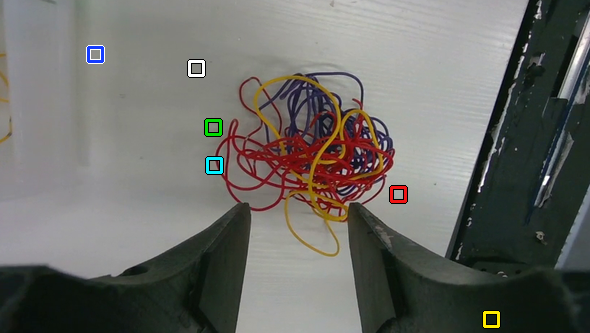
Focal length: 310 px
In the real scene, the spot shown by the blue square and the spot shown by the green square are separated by 0.09 metres, point to point.
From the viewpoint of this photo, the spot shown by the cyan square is 0.23 metres away.
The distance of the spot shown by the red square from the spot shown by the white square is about 0.19 metres.
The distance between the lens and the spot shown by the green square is 0.23 metres.
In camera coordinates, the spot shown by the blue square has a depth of 0.20 metres.
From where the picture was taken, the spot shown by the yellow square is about 0.04 metres away.
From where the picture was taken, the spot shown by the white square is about 0.21 metres away.
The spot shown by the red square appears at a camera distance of 0.26 metres.
